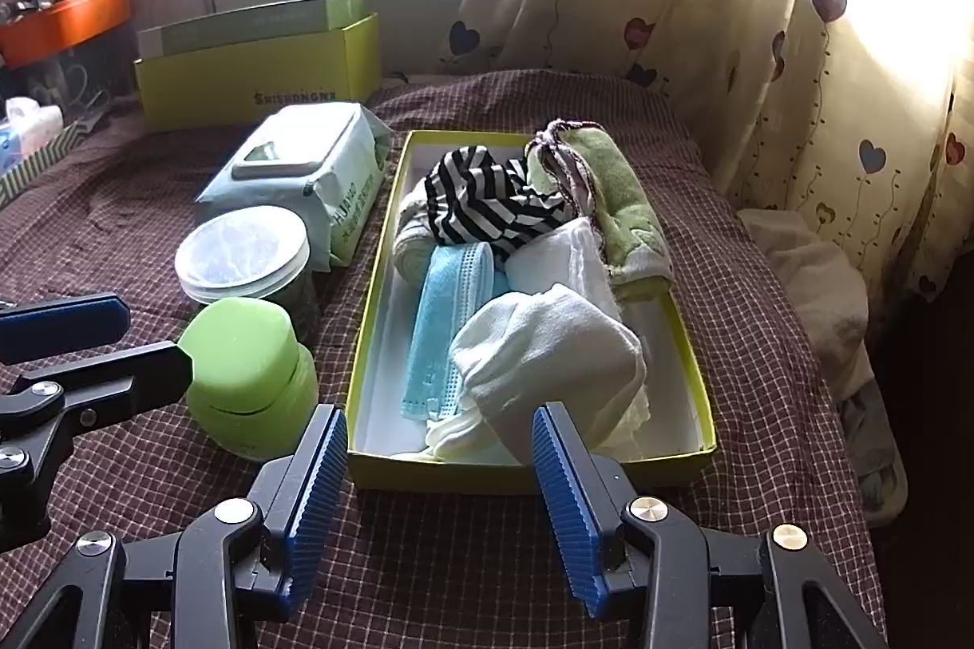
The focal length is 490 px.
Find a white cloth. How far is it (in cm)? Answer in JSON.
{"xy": [532, 350], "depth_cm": 16.1}
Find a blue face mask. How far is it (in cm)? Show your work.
Position in the image: (461, 274)
Edge pixels: (425, 419), (469, 243)
Apparent size = √((469 − 425)² + (419 − 243)²) = 181 px
Real size ≈ 8.3 cm
Distance = focal length × real size ÷ apparent size = 490 × 8.3 ÷ 181 = 22.5 cm
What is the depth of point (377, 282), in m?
0.254
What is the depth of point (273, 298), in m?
0.225
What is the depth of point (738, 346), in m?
0.253
